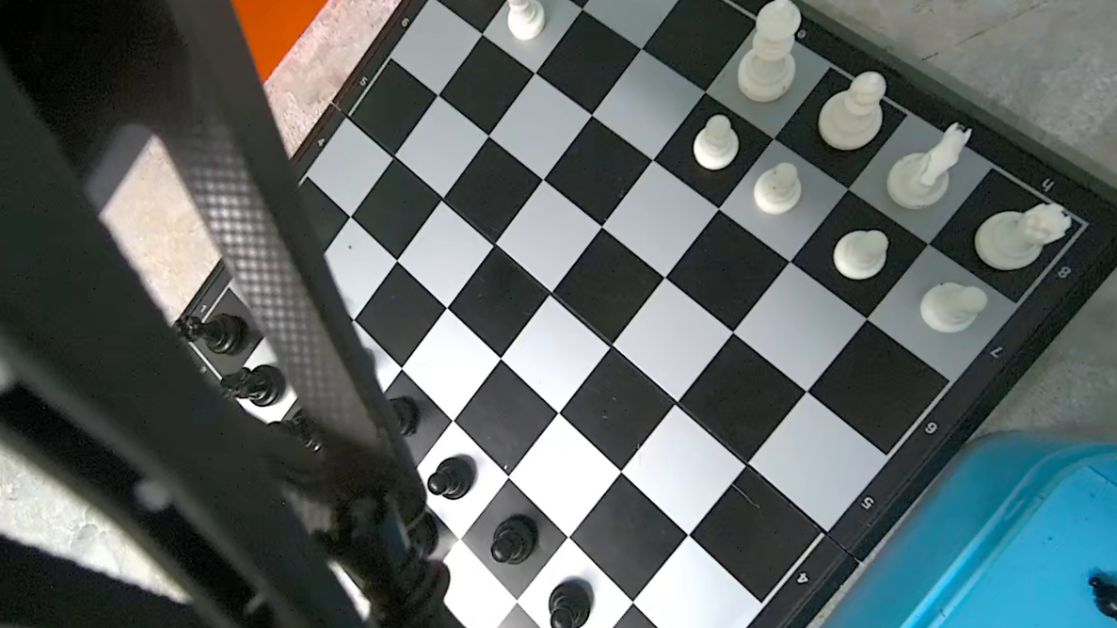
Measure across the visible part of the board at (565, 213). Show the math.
Physical size ≈ 27.6 cm
Edges: (370, 48), (908, 504)
Size in the image = √((908 - 370)² + (504 - 48)²) = 705 px
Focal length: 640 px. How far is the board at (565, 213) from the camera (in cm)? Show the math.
Depth = focal length · physical size / size in the image = 640 · 27.6 / 705 = 25.1 cm
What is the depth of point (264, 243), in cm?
7.6
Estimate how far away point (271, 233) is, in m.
0.076
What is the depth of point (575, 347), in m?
0.253
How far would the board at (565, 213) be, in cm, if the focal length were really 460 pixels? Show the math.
Depth = focal length · physical size / size in the image = 460 · 27.6 / 705 = 18.0 cm
